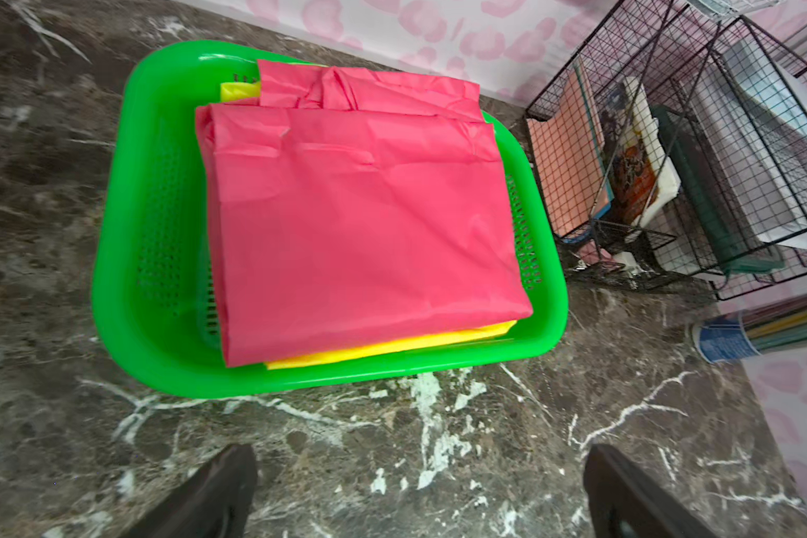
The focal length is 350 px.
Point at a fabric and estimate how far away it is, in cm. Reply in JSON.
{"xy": [393, 262], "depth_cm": 26.7}
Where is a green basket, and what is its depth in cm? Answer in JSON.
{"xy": [153, 293], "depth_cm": 24.3}
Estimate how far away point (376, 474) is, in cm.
31.3
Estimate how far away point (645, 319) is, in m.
0.576
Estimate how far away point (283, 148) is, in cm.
27.2
